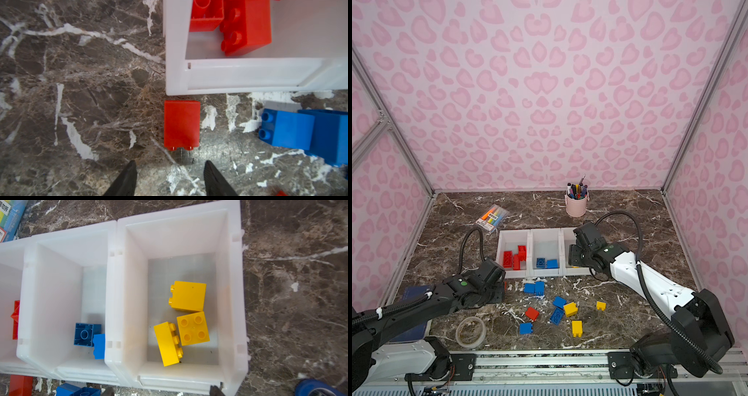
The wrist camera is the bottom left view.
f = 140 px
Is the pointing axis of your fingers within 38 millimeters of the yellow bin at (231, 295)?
no

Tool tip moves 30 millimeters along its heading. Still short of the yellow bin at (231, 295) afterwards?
yes

